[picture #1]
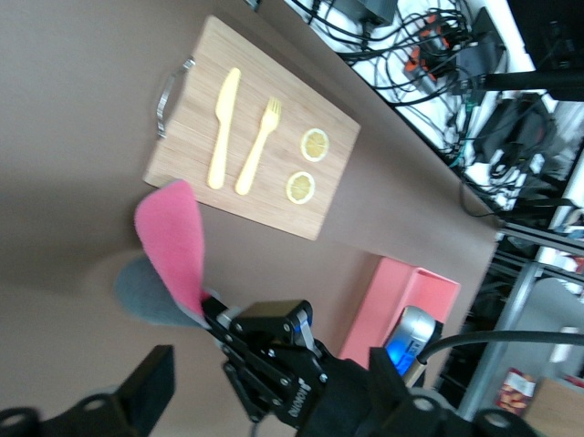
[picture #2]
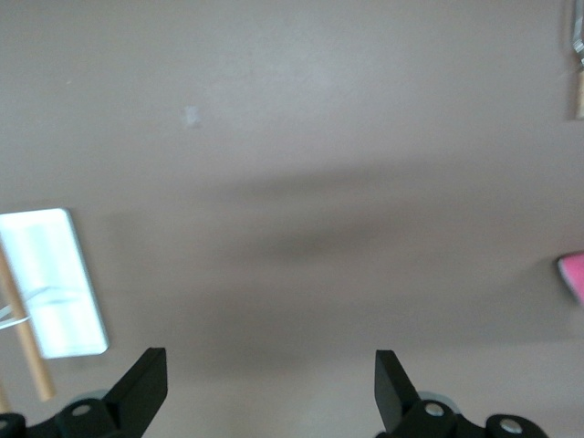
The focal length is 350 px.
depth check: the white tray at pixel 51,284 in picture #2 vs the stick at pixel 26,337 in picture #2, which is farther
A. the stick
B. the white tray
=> B. the white tray
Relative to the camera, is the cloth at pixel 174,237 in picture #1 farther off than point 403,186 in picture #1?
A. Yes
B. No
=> B. No
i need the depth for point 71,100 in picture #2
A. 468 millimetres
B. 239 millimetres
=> A. 468 millimetres
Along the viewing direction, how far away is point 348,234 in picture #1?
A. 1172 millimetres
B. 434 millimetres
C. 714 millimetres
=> C. 714 millimetres
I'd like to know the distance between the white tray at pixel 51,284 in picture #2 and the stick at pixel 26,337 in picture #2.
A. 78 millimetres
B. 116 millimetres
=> B. 116 millimetres
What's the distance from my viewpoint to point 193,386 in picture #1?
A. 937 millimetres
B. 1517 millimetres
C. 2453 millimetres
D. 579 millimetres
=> D. 579 millimetres
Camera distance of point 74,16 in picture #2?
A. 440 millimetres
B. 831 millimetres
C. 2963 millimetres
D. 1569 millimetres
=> A. 440 millimetres
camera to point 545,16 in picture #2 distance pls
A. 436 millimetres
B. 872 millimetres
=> A. 436 millimetres
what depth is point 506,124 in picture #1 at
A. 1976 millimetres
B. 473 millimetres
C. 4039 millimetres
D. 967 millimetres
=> D. 967 millimetres
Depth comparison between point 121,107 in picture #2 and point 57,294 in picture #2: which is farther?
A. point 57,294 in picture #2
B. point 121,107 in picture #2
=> A. point 57,294 in picture #2
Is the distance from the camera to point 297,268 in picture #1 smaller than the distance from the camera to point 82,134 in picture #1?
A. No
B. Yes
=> A. No
